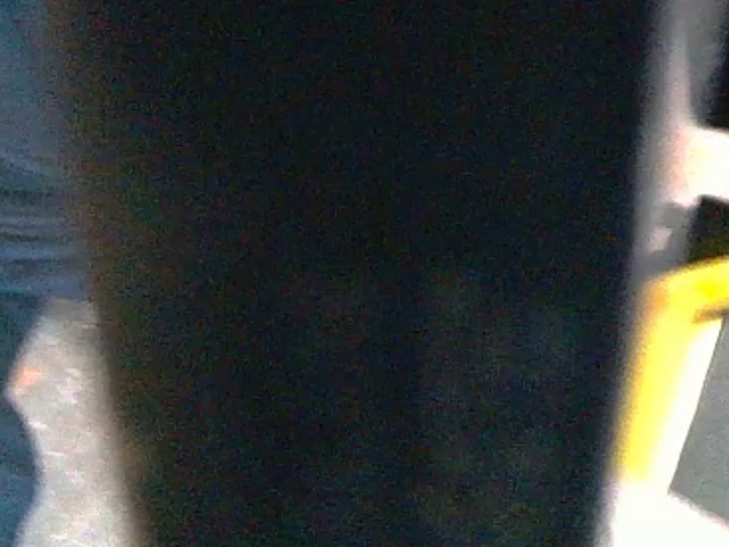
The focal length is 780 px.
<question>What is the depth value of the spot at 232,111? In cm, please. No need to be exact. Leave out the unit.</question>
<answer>5</answer>
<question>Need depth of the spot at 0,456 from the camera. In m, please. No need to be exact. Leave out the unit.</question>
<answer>0.30</answer>
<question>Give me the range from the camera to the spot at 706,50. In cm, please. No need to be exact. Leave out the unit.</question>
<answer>20</answer>
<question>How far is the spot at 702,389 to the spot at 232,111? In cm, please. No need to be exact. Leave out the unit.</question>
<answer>12</answer>
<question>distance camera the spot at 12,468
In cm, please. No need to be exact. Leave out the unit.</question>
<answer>31</answer>
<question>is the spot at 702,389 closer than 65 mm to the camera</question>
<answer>No.</answer>
